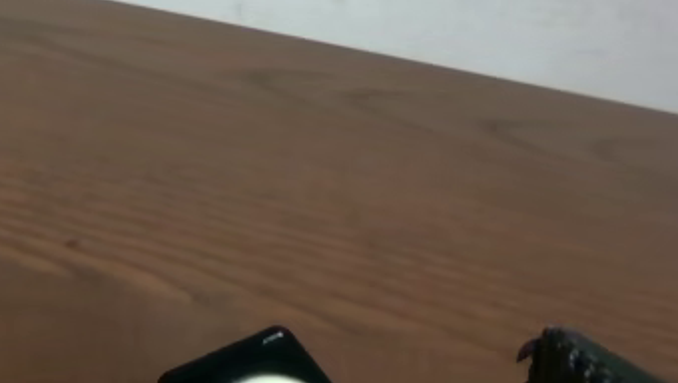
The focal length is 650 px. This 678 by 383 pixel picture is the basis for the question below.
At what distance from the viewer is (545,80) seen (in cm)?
64.5

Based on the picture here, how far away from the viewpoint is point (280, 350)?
30.3cm

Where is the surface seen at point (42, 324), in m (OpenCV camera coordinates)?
(-0.135, 0.061, 0.285)

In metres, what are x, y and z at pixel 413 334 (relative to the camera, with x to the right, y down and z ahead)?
(0.036, 0.071, 0.344)

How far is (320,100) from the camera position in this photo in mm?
520

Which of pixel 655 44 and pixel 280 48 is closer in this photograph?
pixel 280 48

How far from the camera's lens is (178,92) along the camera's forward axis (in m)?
0.476

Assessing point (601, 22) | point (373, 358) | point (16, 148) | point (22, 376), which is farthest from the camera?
point (601, 22)

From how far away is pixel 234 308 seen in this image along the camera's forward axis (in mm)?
324

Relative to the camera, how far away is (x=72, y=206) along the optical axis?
0.350 metres

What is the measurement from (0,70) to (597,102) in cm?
52.8

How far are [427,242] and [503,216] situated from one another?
7.1cm

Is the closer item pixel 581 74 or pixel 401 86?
pixel 401 86

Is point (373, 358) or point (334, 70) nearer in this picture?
point (373, 358)

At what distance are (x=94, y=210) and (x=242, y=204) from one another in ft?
0.286

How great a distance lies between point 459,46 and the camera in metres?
0.623

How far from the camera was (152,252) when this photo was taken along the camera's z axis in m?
0.338

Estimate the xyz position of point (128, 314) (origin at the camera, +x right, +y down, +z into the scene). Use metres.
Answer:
(-0.101, 0.059, 0.304)

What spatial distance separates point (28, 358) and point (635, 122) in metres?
0.551

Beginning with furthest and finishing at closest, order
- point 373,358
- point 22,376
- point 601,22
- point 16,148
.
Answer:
point 601,22, point 16,148, point 373,358, point 22,376

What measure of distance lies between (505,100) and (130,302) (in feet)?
1.333

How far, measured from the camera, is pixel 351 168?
1.484ft

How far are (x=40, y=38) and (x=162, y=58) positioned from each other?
10.1 cm
